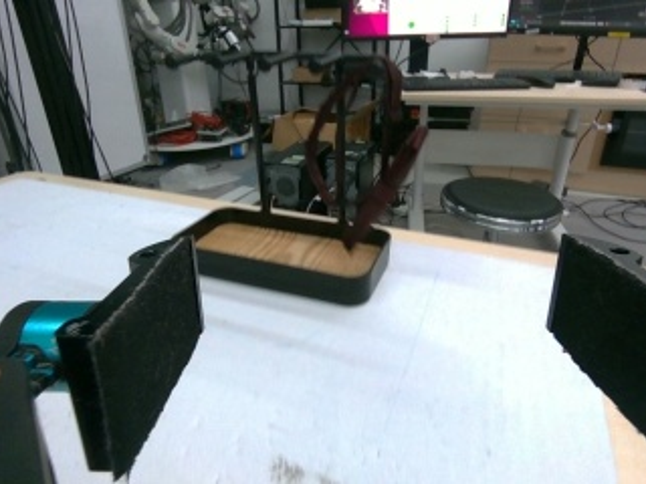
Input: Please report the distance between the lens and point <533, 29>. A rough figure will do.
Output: Point <533, 29> appears at a camera distance of 1.6m.
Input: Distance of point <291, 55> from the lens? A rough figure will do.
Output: Point <291, 55> lies at roughly 0.4m from the camera.
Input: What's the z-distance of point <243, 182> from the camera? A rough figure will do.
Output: Point <243, 182> is at a depth of 2.6m.
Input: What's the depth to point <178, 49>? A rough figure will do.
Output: In this image, the depth of point <178, 49> is roughly 2.6m.
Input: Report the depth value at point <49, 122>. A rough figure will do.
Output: Point <49, 122> sits 1.4m from the camera.
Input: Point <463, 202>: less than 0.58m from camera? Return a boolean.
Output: False
